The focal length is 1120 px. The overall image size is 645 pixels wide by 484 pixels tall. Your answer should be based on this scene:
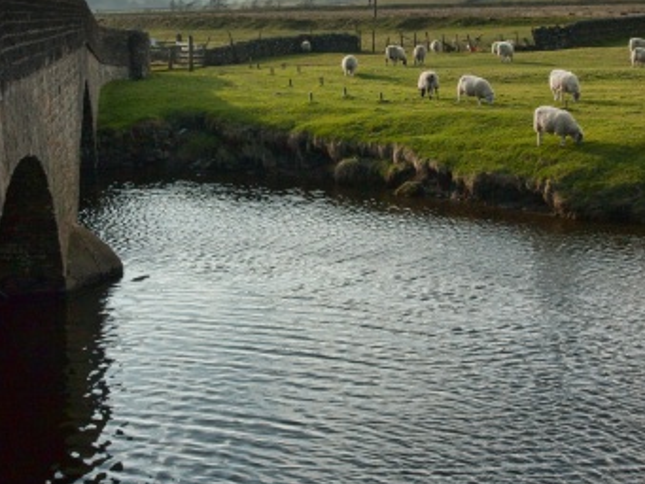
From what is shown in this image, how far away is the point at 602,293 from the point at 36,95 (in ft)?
36.2

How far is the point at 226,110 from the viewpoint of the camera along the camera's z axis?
130 feet

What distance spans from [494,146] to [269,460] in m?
19.4

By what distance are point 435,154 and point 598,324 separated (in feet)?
44.9

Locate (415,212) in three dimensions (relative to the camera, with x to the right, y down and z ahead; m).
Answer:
(2.42, -0.78, 29.09)

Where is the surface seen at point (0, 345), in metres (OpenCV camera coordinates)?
(-5.36, 1.70, 18.96)

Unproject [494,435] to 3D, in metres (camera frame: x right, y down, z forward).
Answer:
(2.22, 2.48, 14.53)

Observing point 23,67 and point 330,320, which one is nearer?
point 23,67

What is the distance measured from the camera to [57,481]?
13902 millimetres

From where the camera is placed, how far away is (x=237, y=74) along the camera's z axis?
174ft

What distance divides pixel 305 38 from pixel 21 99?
51762 mm

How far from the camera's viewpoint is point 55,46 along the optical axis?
19805 mm

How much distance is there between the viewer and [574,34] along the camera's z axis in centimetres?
5915

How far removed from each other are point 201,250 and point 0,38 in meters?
12.4

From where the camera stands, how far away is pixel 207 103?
41.3 meters

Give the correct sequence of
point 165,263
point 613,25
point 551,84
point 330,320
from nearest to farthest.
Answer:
point 330,320, point 165,263, point 551,84, point 613,25

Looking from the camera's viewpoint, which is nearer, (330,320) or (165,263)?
(330,320)

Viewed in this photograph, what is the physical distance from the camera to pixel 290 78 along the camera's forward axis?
161ft

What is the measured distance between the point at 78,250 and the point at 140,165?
52.5ft

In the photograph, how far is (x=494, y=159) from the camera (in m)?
30.9

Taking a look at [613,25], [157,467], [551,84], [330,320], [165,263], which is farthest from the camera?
[613,25]

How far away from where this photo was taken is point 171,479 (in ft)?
44.8

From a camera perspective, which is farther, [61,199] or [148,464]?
[61,199]
